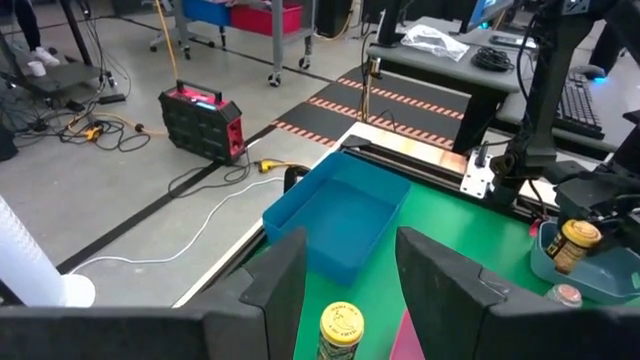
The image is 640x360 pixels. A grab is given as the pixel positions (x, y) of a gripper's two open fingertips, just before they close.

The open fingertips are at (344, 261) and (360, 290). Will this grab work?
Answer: Yes

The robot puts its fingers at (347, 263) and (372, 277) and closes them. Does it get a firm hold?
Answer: Yes

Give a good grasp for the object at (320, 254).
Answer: [[311, 259], [360, 280]]

